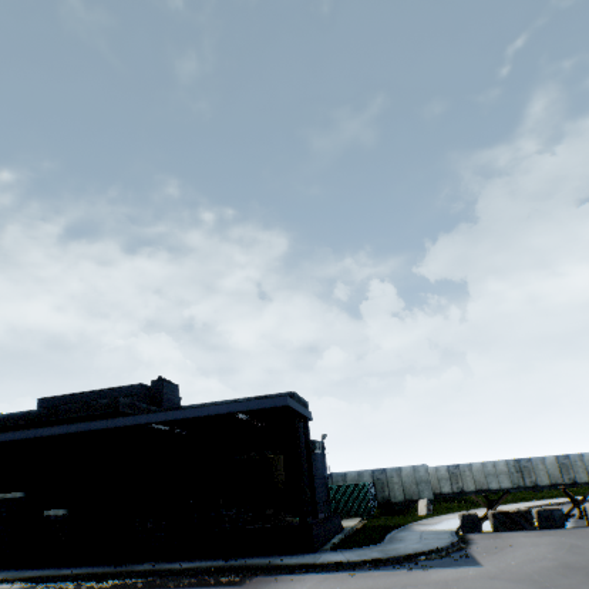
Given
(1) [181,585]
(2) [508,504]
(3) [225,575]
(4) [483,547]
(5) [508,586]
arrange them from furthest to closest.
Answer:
1. (2) [508,504]
2. (4) [483,547]
3. (3) [225,575]
4. (1) [181,585]
5. (5) [508,586]

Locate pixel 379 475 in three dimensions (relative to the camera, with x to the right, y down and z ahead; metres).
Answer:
(7.43, 16.34, 40.67)

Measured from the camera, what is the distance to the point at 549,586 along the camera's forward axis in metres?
10.7

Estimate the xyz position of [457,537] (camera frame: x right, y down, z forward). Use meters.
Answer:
(7.12, 10.78, 20.19)

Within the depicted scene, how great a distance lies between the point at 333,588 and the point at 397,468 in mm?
30406

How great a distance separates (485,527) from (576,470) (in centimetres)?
3230

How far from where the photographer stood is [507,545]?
17.0 m

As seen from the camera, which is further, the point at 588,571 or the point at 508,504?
the point at 508,504

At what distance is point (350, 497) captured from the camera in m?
34.7

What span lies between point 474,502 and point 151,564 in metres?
29.0

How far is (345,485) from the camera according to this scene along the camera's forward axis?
35.0 meters

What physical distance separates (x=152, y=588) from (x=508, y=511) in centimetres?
1605

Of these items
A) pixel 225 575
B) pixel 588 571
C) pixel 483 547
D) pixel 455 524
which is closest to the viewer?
pixel 588 571

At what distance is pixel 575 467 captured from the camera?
159 ft

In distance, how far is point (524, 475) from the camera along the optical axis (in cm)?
4903

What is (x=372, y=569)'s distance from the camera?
14419mm

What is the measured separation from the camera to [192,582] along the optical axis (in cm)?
1463

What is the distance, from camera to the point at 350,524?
94.7ft

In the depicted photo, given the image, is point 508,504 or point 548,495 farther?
point 548,495

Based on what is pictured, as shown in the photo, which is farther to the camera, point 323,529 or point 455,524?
point 455,524

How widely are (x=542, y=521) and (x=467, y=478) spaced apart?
31740 millimetres

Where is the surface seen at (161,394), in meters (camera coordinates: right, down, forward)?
(-7.89, 5.99, 26.32)

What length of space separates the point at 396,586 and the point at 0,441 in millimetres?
18834
